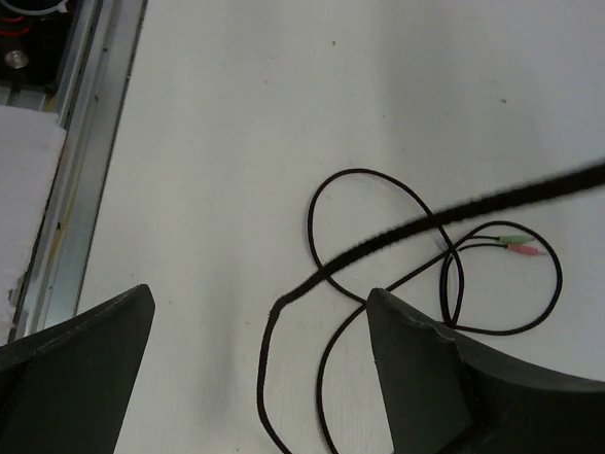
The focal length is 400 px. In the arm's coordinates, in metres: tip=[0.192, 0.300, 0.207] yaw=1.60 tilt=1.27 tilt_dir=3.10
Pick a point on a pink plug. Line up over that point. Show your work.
Pink plug: at (521, 249)
Spot straight below the gripper: (214, 359)
Gap right in the picture ≈ 0.307 m
Gap up in the picture ≈ 0.118 m
Picture right, in the arm's axes = (cos(yaw), sin(yaw)) = (cos(1.60), sin(1.60)) = (-0.029, 1.000)
Picture up, in the arm's axes = (-sin(yaw), cos(yaw)) = (-1.000, -0.029)
Move = gap right * picture right + gap up * picture up = 0.307 * (-0.029, 1.000) + 0.118 * (-1.000, -0.029) = (-0.127, 0.304) m
Target = tip + move = (0.192, 0.300) + (-0.127, 0.304) = (0.065, 0.604) m
Distance to move = sqrt((-0.127)^2 + 0.304^2) = 0.329 m
Lined up to begin with (within 0.02 m)? 0.329 >= 0.02, so no
